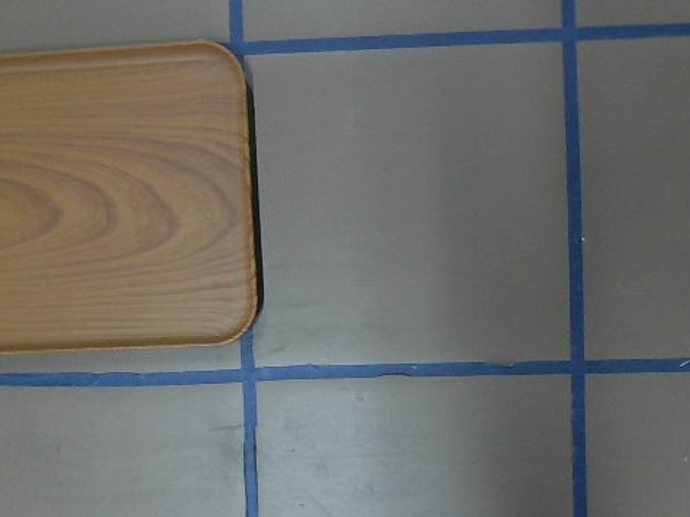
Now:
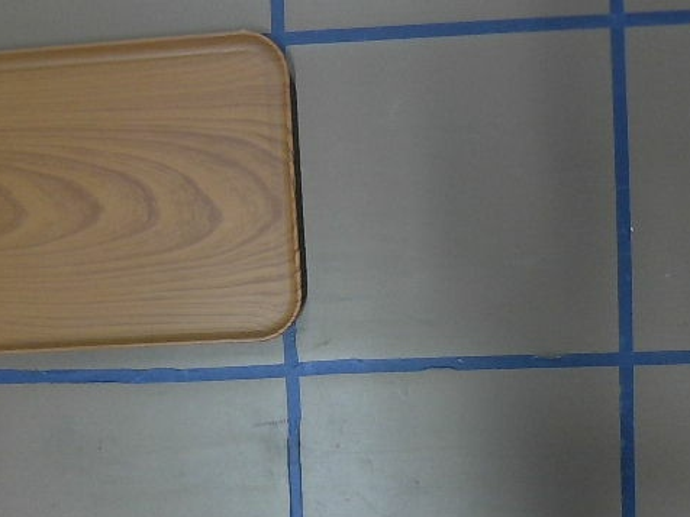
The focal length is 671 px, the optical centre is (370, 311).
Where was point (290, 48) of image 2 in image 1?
[248, 58]
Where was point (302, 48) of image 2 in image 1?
[259, 58]
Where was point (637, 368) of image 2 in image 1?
[588, 377]
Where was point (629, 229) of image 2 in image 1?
[581, 239]
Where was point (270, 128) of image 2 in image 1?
[227, 136]
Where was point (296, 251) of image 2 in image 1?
[252, 257]
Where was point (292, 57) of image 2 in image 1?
[249, 66]
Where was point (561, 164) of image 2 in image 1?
[515, 174]
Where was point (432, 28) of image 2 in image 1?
[389, 39]
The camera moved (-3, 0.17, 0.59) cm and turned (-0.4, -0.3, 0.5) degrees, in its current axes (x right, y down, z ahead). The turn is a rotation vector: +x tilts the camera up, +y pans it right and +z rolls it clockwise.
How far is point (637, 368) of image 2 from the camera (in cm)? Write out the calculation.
Match in image 1: (588, 377)
Lens distortion: small
Without the rotation = (588, 377) rotated by (0.4, 0.3, -0.5) degrees = (592, 370)
Parallax in x = 592 - 637 = -45 px
Pixels from centre = 592 - 370 = 222 px
Depth = (focal length * move right - pixels from centre * move ahead) / parallax = (671 * (-3) - 222 * 0.59) / (-45) = (-2013 - 130.98) / (-45) = -2143.98 / (-45) = 47.6 cm
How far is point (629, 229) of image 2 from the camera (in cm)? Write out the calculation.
Match in image 1: (581, 239)
Lens distortion: small
Without the rotation = (581, 239) rotated by (0.4, 0.3, -0.5) degrees = (584, 232)
Parallax in x = 584 - 629 = -45 px
Pixels from centre = 584 - 370 = 214 px
Depth = (focal length * move right - pixels from centre * move ahead) / parallax = (671 * (-3) - 214 * 0.59) / (-45) = (-2013 - 126.26) / (-45) = -2139.26 / (-45) = 47.5 cm
